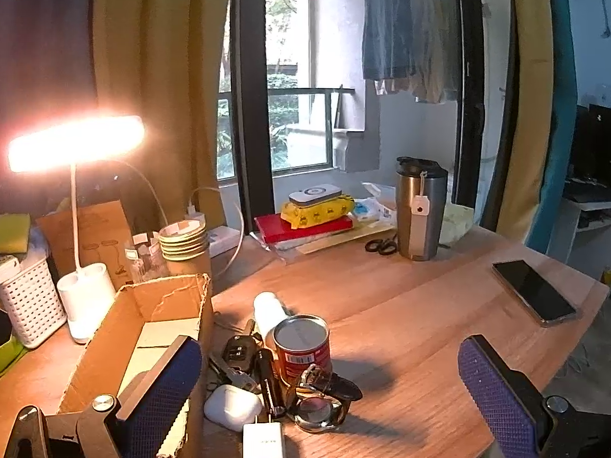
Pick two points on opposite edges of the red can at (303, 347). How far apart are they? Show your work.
Actual span ≈ 4.9 cm
Edge pixels: (277, 352), (329, 344)
Apparent span = √((329 − 277)² + (352 − 344)²) = 53 px
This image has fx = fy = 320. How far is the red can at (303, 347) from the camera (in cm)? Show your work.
Distance = focal length × actual span / apparent span = 320 × 4.9 / 53 = 29.6 cm
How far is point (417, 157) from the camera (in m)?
2.61
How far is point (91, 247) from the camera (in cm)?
39.6
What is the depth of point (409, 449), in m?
0.23
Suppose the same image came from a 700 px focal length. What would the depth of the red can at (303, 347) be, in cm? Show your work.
Distance = focal length × actual span / apparent span = 700 × 4.9 / 53 = 64.7 cm
